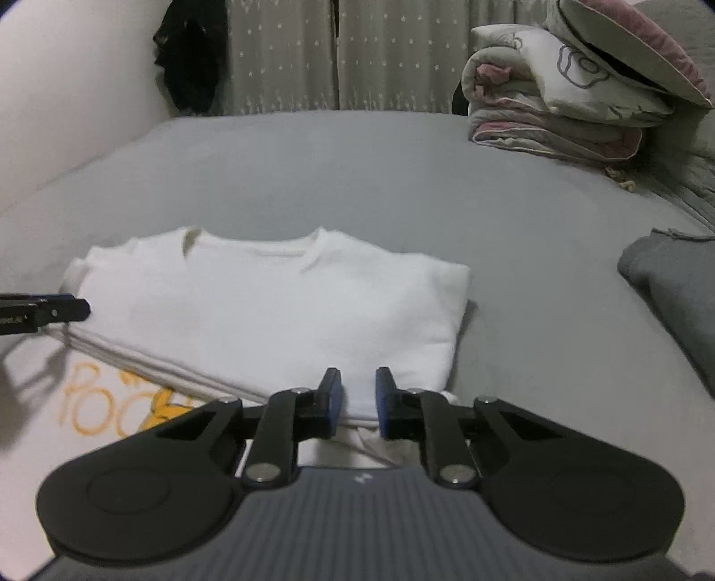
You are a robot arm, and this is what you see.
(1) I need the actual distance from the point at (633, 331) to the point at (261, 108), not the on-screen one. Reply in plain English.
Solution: Straight line: 2527 mm.
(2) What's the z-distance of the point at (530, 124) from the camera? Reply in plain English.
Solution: About 634 mm.
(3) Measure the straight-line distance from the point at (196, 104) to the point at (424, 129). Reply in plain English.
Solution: Just about 1909 mm.
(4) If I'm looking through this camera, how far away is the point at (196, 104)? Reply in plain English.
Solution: It's about 1838 mm away.
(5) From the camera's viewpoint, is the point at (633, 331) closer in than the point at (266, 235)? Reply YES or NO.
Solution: YES
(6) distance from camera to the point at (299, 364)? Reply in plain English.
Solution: Approximately 158 mm.
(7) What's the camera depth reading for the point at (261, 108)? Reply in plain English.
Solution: The point at (261, 108) sits about 2072 mm away.
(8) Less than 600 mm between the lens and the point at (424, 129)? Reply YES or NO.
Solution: NO
